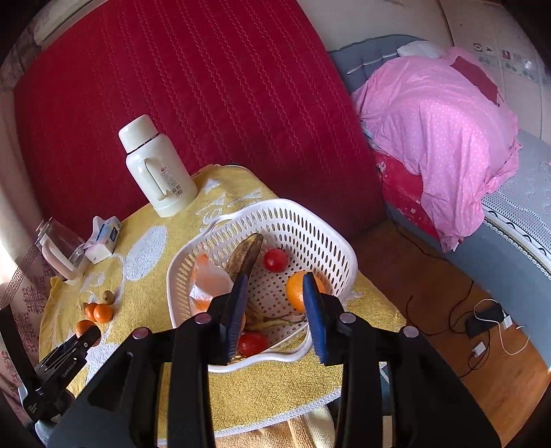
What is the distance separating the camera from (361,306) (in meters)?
0.193

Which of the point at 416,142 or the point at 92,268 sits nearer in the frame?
the point at 92,268

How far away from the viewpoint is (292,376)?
15.5 centimetres

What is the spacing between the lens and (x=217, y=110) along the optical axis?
2.556ft

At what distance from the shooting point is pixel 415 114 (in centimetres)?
66.7

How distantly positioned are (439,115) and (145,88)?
4.013ft

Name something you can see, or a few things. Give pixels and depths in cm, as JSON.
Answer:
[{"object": "dark banana", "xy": [246, 257], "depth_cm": 23.7}, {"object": "pink cover", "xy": [437, 120], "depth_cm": 57.1}, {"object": "tomato", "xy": [275, 260], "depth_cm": 24.6}, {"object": "plastic bag", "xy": [209, 279], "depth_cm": 17.0}]

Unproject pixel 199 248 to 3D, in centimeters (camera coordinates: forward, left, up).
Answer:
(24.1, 8.8, -2.7)

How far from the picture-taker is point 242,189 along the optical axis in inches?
17.74

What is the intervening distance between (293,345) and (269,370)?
0.066 meters

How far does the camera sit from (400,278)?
853 mm

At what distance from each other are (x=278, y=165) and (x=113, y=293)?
79.1cm

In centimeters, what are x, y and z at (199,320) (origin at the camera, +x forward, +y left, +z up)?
(7.4, 2.9, -3.7)

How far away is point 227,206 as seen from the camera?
396mm

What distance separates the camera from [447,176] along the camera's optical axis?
0.620 m

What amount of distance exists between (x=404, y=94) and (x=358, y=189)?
57.7 centimetres

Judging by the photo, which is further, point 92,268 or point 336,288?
point 92,268

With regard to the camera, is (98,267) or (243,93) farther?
(243,93)
